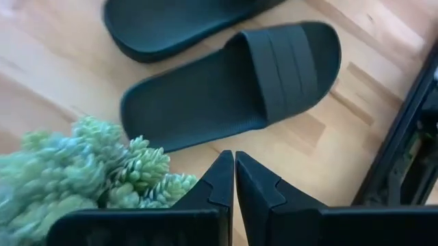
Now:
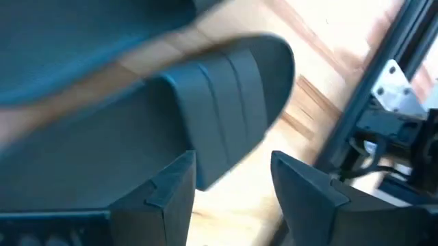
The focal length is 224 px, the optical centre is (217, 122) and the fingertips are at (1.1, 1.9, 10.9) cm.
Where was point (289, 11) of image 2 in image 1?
[333, 10]
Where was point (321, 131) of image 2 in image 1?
[382, 118]
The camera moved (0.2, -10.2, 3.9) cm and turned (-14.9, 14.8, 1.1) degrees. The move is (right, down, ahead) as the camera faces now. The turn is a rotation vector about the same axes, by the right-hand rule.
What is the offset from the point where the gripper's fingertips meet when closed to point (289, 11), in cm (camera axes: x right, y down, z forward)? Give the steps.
In image 1: (333, 10)
Lens distortion: small
Corrected for the turn = (333, 10) rotated by (14.9, -14.8, -1.1) degrees = (278, -61)
Parallax in y = -61 - 11 = -72 px
Pixels from centre = -61 - 122 = -183 px
Depth = (focal length * move down - pixels from centre * move ahead) / parallax = (224 * (-10.2) - (-183) * 3.9) / (-72) = (-2284.8 - (-713.7)) / (-72) = -1571.1 / (-72) = 21.8 cm
Right of the camera = (x - centre x) * depth / focal length = (289 - 217) * 21.8 / 224 = 7.0 cm
Down from the camera = (y - centre y) * depth / focal length = (11 - 122) * 21.8 / 224 = -10.8 cm
Offset = (right, down, depth) - fingertips = (7.0, -10.8, 21.8) - (1.1, 1.9, 10.9) = (5.9, -12.7, 10.9) cm
Between the fingers? no
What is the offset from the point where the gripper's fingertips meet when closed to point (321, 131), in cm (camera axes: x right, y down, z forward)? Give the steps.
In image 1: (382, 118)
Lens distortion: small
Corrected for the turn = (382, 118) rotated by (14.9, -14.8, -1.1) degrees = (309, 60)
Parallax in y = 60 - 131 = -71 px
Pixels from centre = 60 - 122 = -62 px
Depth = (focal length * move down - pixels from centre * move ahead) / parallax = (224 * (-10.2) - (-62) * 3.9) / (-71) = (-2284.8 - (-241.8)) / (-71) = -2043 / (-71) = 28.8 cm
Right of the camera = (x - centre x) * depth / focal length = (321 - 217) * 28.8 / 224 = 13.4 cm
Down from the camera = (y - centre y) * depth / focal length = (131 - 122) * 28.8 / 224 = 1.2 cm
Offset = (right, down, depth) - fingertips = (13.4, 1.2, 28.8) - (1.1, 1.9, 10.9) = (12.3, -0.7, 17.9) cm
Between the fingers? no
